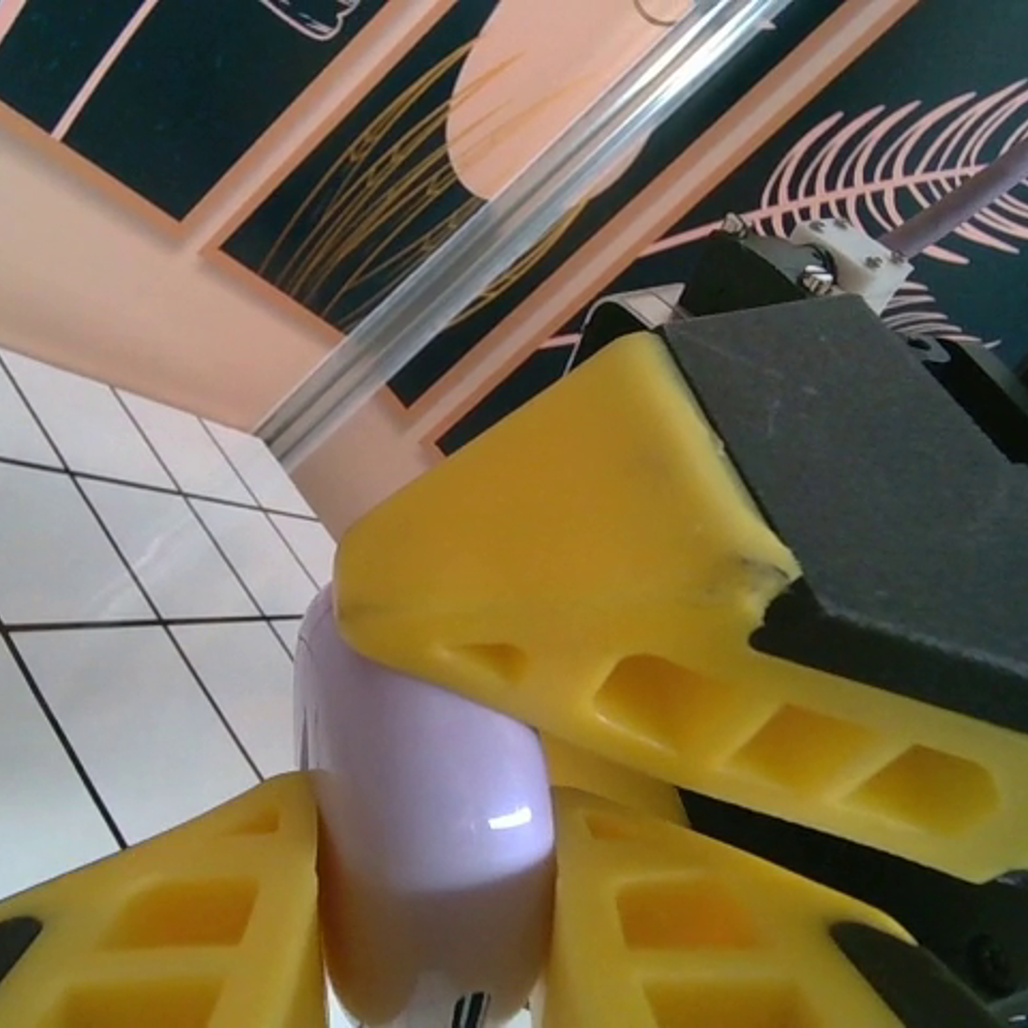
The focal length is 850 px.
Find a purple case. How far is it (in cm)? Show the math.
Position in the image: (427, 838)
Edge pixels: (322, 821), (548, 784)
Size in the image = √((548 − 322)² + (821 − 784)²) = 229 px
Actual size ≈ 2.0 cm
Depth = focal length × actual size / size in the image = 850 × 2.0 / 229 = 7.4 cm
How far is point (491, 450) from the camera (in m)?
0.08
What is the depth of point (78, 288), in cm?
52.9
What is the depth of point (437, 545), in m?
0.08
